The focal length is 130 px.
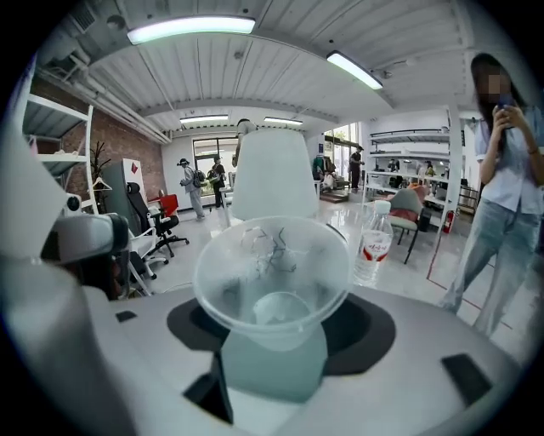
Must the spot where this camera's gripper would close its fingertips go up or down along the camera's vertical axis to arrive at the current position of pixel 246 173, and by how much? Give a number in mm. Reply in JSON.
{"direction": "up", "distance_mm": 137}

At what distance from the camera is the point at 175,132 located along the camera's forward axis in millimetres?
3291

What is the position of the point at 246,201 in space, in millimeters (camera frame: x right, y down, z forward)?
(-55, -29, 236)

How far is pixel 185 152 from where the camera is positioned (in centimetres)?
378.2

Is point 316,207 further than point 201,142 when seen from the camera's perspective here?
No

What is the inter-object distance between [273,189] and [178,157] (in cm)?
536.4

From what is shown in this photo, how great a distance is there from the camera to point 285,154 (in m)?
0.218

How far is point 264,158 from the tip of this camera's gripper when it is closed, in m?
0.194

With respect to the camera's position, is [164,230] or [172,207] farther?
[172,207]

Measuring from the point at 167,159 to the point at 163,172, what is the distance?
1.555ft

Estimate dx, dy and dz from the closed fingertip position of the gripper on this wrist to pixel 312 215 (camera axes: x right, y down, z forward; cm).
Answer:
(7.9, -5.6, 14.4)

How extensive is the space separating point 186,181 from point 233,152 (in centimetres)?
256.2

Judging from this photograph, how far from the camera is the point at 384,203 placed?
0.205m

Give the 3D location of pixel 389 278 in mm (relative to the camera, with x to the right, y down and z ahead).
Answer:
(1165, 630, 984)

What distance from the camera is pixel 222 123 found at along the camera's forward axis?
3.609 m

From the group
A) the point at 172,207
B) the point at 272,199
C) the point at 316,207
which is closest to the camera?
the point at 272,199

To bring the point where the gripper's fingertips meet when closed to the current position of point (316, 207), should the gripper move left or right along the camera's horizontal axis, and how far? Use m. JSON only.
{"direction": "right", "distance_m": 0.091}

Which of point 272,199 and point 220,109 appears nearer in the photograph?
point 272,199

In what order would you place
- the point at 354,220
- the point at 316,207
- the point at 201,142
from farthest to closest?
1. the point at 201,142
2. the point at 354,220
3. the point at 316,207

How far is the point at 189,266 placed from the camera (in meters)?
1.380

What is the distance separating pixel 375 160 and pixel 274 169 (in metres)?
4.017

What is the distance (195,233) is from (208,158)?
3.349 meters

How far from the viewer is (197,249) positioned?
1.745 meters

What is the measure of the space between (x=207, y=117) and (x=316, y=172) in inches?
186.15

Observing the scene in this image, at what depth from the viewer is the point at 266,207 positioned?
0.729 feet

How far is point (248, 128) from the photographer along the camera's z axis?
1.343 m

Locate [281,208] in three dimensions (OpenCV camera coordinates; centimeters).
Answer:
(1.0, -1.5, 22.2)
